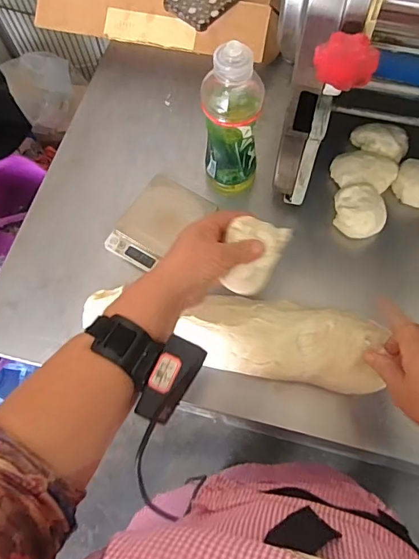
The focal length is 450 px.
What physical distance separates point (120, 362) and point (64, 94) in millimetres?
840

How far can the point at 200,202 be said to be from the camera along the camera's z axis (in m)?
0.607

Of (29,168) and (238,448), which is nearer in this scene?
(29,168)

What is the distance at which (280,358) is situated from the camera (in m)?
0.496

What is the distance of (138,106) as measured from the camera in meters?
0.678

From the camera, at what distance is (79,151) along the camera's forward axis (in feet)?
2.134

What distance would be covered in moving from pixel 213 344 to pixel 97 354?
150 millimetres

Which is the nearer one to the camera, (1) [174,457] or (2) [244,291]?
(2) [244,291]

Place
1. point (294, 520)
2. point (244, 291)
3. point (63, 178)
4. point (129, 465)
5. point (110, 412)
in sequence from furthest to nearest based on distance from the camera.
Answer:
1. point (129, 465)
2. point (63, 178)
3. point (244, 291)
4. point (110, 412)
5. point (294, 520)

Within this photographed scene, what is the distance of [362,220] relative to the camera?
564mm

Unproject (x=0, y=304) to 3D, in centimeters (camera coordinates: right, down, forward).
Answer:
(-25.9, 2.8, 58.1)

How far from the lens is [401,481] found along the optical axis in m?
1.181

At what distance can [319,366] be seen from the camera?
19.61 inches

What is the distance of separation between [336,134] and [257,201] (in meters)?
0.155

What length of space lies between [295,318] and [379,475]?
3.077 feet

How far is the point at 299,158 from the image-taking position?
1.736 feet

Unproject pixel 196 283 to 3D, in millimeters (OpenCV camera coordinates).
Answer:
(-11, 3, 422)

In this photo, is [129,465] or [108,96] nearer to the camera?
[108,96]

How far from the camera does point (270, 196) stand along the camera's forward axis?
635mm

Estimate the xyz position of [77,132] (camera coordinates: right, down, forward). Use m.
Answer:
(-0.198, -0.222, 0.665)

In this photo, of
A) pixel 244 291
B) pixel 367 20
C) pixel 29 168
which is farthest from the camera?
pixel 29 168

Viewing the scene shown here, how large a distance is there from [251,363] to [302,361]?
0.185 feet

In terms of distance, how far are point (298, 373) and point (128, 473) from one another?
900mm
